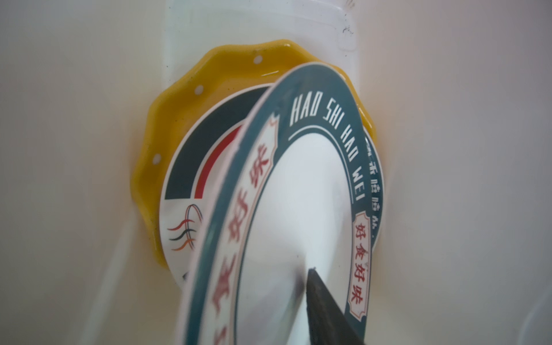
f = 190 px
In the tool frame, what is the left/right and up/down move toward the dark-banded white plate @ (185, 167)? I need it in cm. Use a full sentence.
The alignment correction needed for the dark-banded white plate @ (185, 167) in the end effector's frame is 5.8 cm left and 3.2 cm up.

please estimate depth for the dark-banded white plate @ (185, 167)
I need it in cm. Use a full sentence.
The scene depth at the dark-banded white plate @ (185, 167) is 12.6 cm.

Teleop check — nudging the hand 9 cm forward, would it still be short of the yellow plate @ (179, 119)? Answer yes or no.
no

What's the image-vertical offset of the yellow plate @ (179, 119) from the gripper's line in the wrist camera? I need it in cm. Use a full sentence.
In the gripper's frame, the yellow plate @ (179, 119) sits relative to its pointing line, up or down, at 5.7 cm up.

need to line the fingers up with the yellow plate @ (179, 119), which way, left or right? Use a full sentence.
To line up with the yellow plate @ (179, 119), the gripper must shift left.

